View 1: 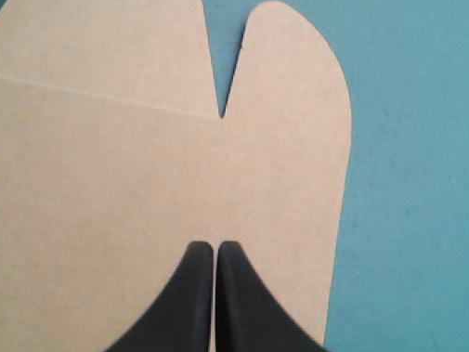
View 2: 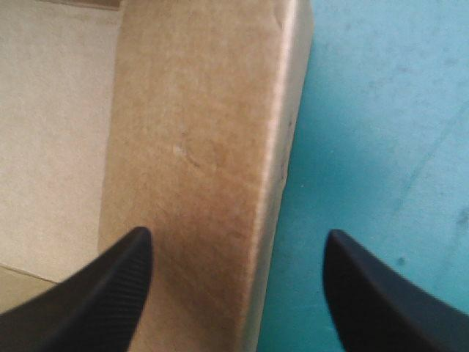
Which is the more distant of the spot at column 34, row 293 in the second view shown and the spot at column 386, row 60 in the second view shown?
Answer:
The more distant is the spot at column 34, row 293 in the second view shown.
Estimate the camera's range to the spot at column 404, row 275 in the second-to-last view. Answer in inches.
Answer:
Estimated at 14.1 in.
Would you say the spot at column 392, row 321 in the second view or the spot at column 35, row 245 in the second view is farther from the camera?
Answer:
That's the spot at column 35, row 245 in the second view.
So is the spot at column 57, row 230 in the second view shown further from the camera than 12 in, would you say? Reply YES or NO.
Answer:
NO.
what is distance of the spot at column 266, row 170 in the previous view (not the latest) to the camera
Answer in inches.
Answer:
Roughly 13.5 in from the viewpoint.
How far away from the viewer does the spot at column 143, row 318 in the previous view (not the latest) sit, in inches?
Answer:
Maybe 3.3 in.
